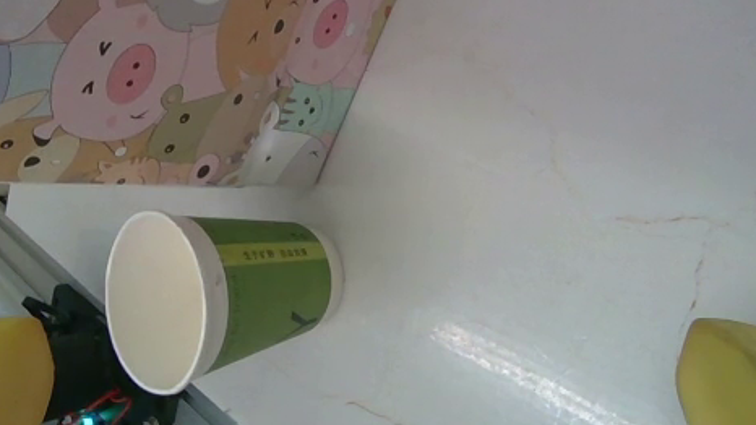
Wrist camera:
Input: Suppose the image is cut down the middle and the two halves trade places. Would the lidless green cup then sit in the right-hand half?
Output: Yes
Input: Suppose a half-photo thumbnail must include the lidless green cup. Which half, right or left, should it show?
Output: Left
